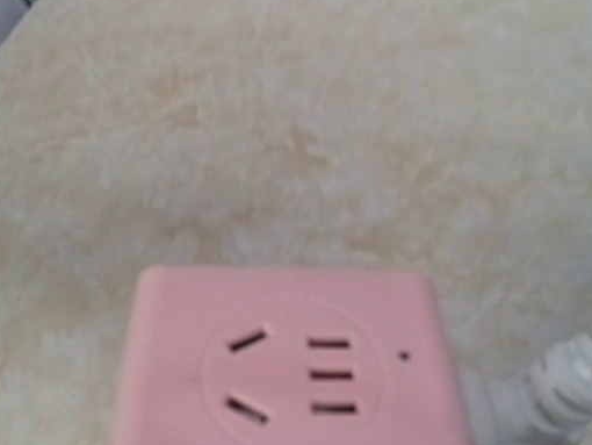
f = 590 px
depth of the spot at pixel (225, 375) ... 9.8cm.
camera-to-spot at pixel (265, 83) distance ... 46.5cm.
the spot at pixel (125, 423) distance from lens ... 9.1cm.
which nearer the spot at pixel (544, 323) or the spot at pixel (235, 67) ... The spot at pixel (544, 323).
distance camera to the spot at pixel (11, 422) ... 36.8cm.
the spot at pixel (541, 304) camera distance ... 30.8cm.
